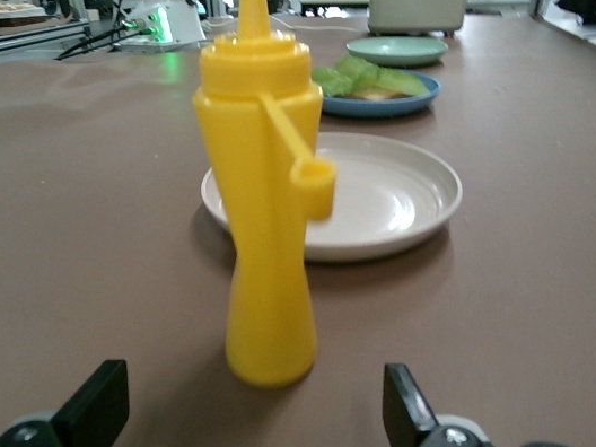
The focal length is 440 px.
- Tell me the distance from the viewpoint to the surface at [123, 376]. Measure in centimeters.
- The camera is 14.7 cm from the surface at [123, 376].
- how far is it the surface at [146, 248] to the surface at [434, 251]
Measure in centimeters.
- My estimate is 19.8 cm.
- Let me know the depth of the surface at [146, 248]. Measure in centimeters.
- The camera is 30.5 cm from the surface at [146, 248].
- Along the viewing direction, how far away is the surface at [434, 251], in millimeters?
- The surface at [434, 251] sits about 295 mm away.
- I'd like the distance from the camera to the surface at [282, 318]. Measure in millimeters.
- I'd estimate 179 mm.
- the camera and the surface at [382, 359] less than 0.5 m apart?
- yes
